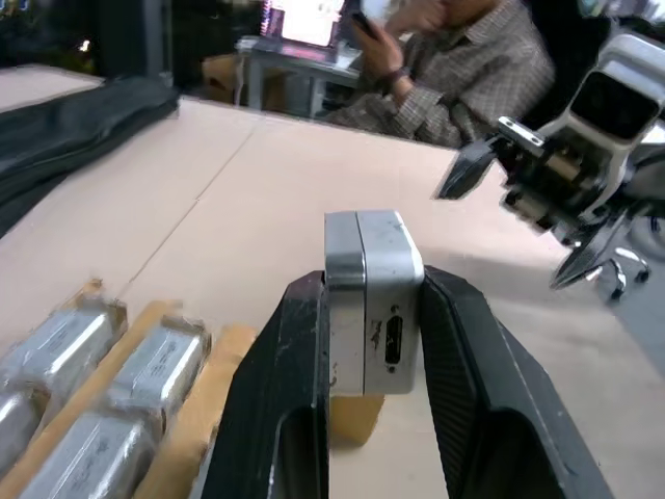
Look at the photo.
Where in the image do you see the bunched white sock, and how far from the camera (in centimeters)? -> not in the image
